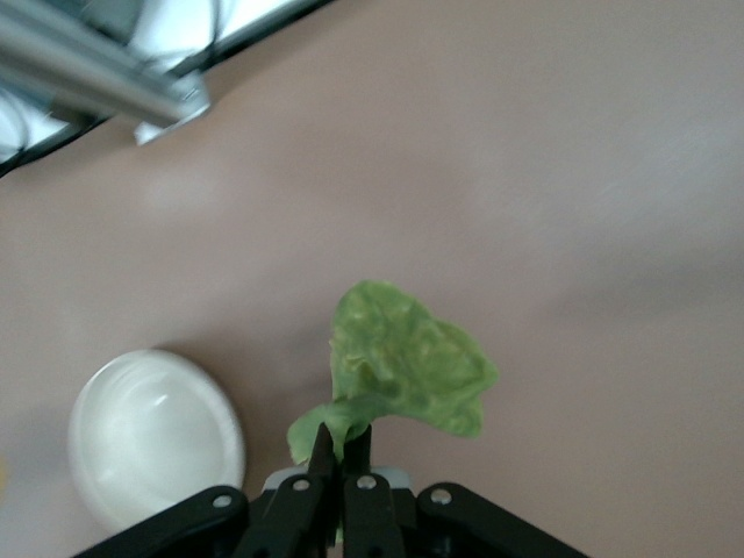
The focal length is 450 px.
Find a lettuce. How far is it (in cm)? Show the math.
Location: (403, 363)
Edge pixels: (331, 368), (480, 426)
Size in pixels = sqrt((480 - 331)^2 + (426 - 368)^2) = 160 px
Physical size ≈ 6.0 cm
Depth = focal length * physical size / size in pixels = 450 * 6.0 / 160 = 16.9 cm
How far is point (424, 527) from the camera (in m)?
0.106
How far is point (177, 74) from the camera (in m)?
0.433
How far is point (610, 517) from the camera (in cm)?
36.8
